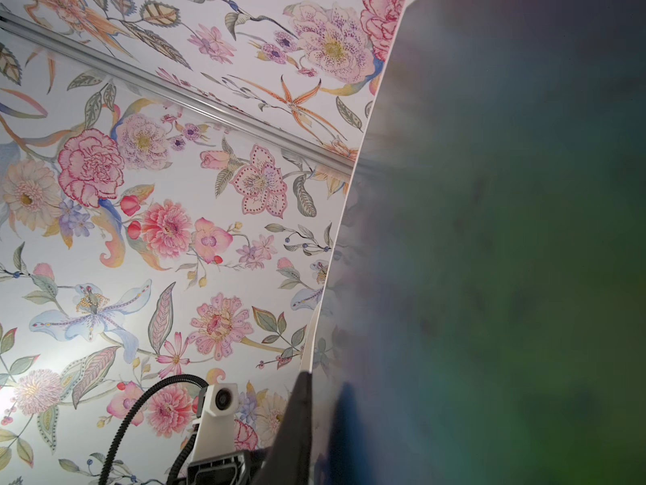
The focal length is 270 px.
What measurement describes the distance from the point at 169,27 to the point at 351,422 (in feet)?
1.839

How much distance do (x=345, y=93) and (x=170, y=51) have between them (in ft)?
1.141

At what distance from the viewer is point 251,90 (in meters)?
0.522

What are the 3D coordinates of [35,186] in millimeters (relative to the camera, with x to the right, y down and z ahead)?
(-664, -120, 612)

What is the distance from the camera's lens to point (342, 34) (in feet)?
1.016

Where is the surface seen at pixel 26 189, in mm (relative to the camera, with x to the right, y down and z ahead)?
(-682, -113, 610)

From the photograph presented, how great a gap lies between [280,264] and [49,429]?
2.095ft

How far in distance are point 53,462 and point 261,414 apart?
1.576 ft

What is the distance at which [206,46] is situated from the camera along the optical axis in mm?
435

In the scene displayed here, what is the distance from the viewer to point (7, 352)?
619 millimetres

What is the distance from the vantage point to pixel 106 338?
0.651m

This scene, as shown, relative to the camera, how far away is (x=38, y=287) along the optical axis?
2.046 feet

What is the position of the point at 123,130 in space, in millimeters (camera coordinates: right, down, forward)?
(-480, -250, 636)

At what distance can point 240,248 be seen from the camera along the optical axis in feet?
2.266

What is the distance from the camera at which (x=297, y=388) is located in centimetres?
8.9

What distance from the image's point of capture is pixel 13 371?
62.3cm

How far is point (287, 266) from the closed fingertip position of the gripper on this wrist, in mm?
621

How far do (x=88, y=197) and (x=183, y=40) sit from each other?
432 mm

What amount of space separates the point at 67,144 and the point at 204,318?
49.6 cm

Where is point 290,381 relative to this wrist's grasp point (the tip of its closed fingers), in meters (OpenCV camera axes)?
(-0.085, 0.292, 0.624)

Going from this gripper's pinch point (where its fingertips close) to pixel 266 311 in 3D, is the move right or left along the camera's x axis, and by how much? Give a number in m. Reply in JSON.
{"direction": "left", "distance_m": 0.148}

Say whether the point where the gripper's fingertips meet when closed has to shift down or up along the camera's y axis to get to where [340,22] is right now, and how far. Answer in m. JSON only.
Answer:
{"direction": "up", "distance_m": 0.276}
